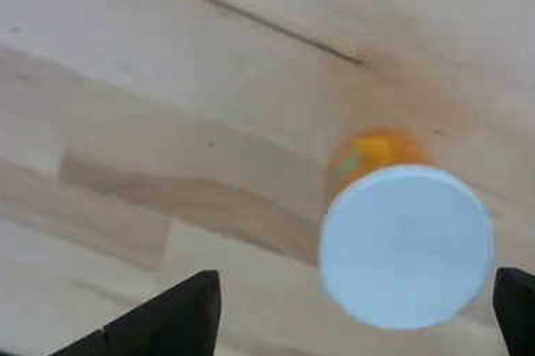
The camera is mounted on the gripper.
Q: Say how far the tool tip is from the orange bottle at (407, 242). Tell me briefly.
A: The orange bottle at (407, 242) is located 15 mm from the end effector's fingertips.
